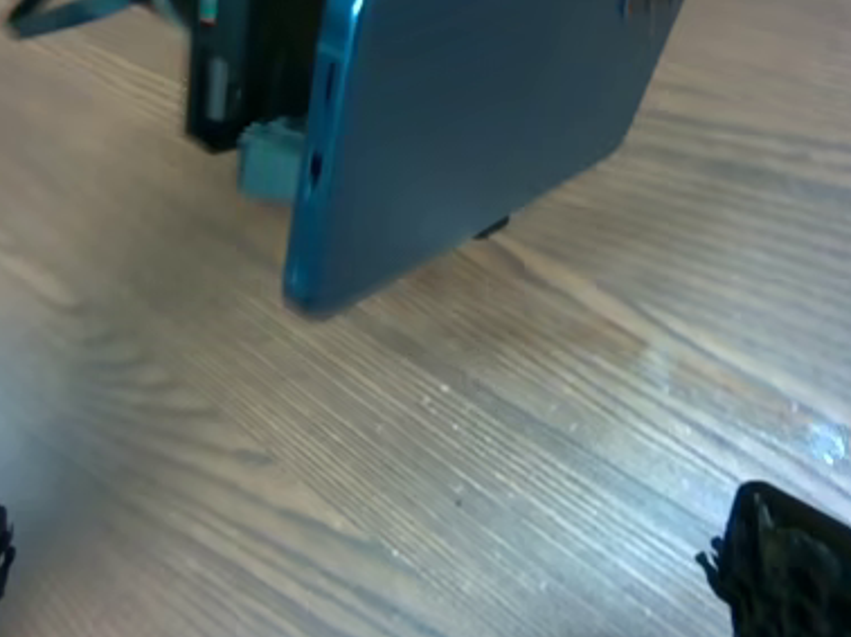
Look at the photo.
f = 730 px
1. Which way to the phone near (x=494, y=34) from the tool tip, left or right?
right
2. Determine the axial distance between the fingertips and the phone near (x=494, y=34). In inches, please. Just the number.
3.3
